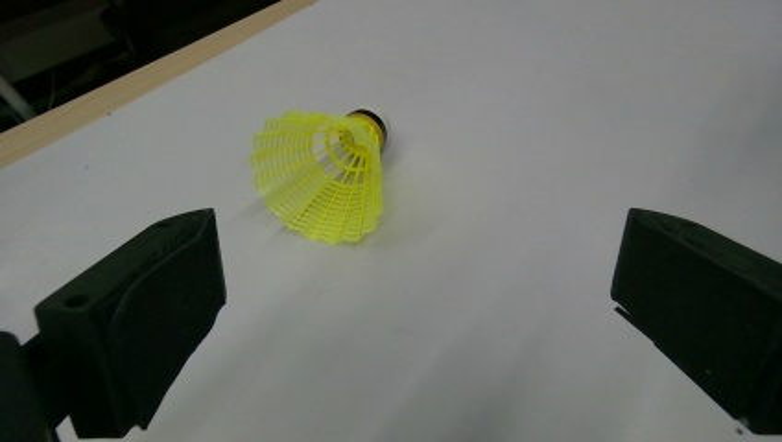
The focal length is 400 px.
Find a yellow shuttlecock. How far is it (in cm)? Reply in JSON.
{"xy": [327, 175], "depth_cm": 21.3}
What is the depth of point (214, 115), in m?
0.270
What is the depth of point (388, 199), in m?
0.206
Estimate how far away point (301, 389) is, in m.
0.147
